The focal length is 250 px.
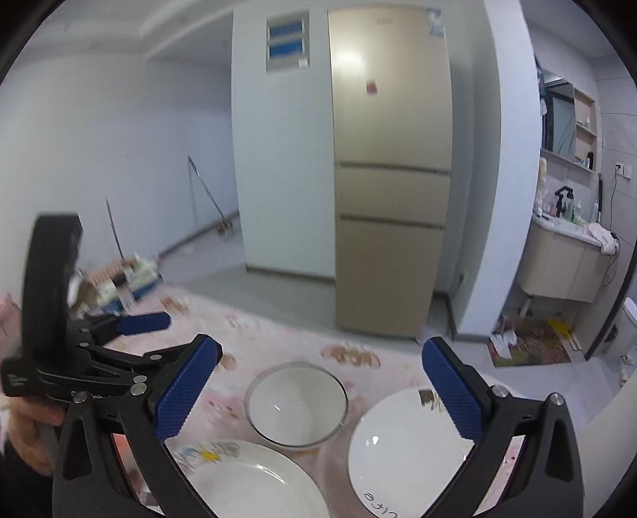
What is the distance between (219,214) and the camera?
3.252m

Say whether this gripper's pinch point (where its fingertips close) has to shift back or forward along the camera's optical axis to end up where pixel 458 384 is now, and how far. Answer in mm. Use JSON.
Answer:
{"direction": "back", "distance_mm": 58}

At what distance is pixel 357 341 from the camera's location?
1398mm

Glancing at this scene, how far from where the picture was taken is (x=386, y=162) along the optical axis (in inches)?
37.32

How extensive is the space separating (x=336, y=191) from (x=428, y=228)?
45.0cm

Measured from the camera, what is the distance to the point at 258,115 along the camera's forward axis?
149.1cm

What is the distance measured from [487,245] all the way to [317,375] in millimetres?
1135

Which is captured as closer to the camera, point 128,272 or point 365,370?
point 365,370

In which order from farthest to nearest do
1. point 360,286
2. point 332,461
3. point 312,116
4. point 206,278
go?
point 206,278 > point 312,116 > point 360,286 > point 332,461

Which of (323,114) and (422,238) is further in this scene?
(323,114)

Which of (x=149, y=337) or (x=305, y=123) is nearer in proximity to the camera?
(x=149, y=337)

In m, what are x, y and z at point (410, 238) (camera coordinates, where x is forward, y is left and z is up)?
(1.061, -0.425, 0.128)

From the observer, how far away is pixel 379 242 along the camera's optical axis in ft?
3.683

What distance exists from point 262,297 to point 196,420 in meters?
1.571

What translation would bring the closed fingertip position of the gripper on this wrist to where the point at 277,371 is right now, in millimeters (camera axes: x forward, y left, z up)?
(165, 53, -100)

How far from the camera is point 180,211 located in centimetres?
259.9

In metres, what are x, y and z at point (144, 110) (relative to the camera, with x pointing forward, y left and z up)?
(1.709, 1.850, 1.662)

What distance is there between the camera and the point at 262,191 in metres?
1.776

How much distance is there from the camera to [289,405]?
0.300 meters

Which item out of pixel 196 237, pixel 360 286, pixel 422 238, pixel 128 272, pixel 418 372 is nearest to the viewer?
pixel 418 372

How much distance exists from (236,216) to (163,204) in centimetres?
133.9

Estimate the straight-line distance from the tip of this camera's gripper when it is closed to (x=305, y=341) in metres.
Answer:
0.304

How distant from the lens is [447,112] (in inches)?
29.81

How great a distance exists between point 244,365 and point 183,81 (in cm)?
330.2

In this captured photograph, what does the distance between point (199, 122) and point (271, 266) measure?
220.8 centimetres

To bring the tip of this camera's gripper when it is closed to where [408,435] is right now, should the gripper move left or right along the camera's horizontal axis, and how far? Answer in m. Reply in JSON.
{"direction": "right", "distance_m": 0.118}

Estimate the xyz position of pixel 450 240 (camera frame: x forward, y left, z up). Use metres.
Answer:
(1.502, -0.918, 0.178)
